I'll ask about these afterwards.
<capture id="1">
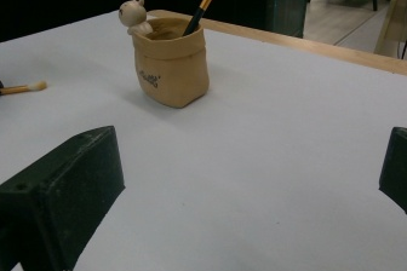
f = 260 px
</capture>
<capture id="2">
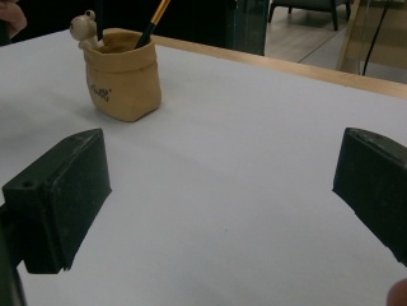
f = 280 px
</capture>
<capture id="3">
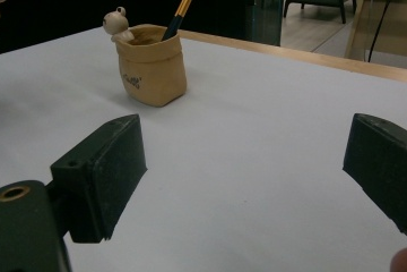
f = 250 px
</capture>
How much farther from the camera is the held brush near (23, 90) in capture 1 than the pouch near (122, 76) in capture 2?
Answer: 63 mm
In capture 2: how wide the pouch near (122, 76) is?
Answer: 77 mm
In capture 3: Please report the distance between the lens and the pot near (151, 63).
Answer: 268 mm
